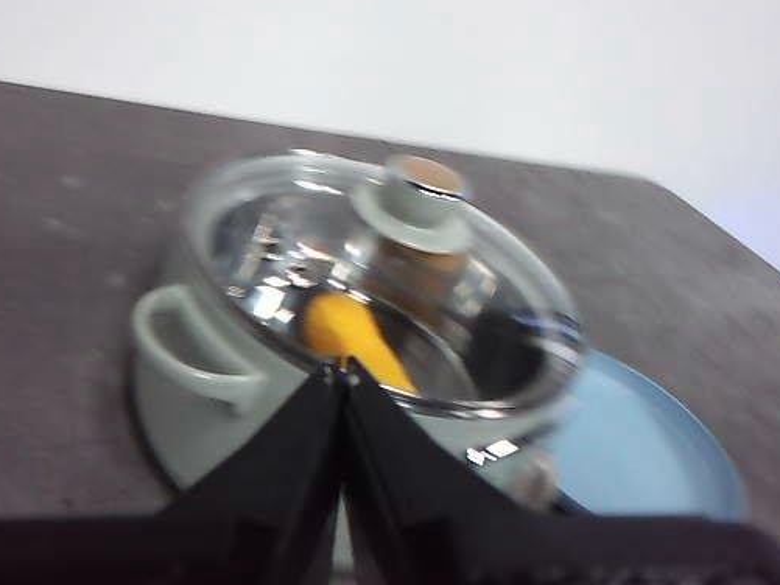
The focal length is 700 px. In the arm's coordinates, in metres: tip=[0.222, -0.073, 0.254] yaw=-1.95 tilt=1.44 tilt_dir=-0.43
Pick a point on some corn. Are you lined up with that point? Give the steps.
Corn: at (357, 338)
Where the gripper would land, going straight down: below the image
Offset right in the image ~ 0.061 m
Offset up in the image ~ 0.239 m
Image right, in the arm's axes = (cos(yaw), sin(yaw)) = (cos(-1.95), sin(-1.95)) = (-0.370, -0.929)
Image up, in the arm's axes = (-sin(yaw), cos(yaw)) = (0.929, -0.370)
Move = offset right * image right + offset up * image up = 0.061 * (-0.370, -0.929) + 0.239 * (0.929, -0.370) = (0.199, -0.145) m
New position = tip + move = (0.222, -0.073) + (0.199, -0.145) = (0.421, -0.218) m
Distance to move = sqrt(0.199**2 + (-0.145)**2) = 0.246 m
Lined up (within 0.02 m)? 0.246 >= 0.02, so no
